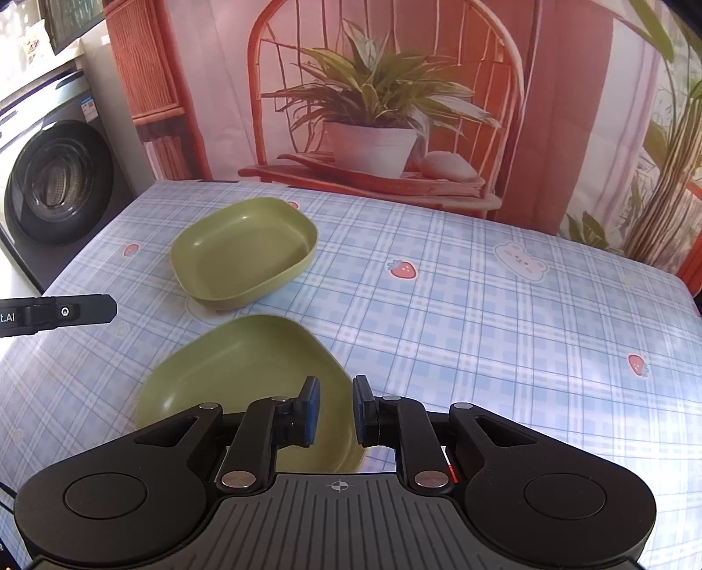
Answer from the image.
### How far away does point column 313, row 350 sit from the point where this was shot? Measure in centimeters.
Approximately 21.6 centimeters.

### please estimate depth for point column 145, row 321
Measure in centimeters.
Approximately 30.3 centimeters.

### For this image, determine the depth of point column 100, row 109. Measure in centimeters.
Approximately 91.7 centimeters.

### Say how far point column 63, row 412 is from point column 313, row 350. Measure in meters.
Approximately 0.274 meters.

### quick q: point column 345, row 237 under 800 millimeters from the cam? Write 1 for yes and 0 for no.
1

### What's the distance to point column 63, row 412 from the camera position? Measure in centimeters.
Approximately 23.4 centimeters.

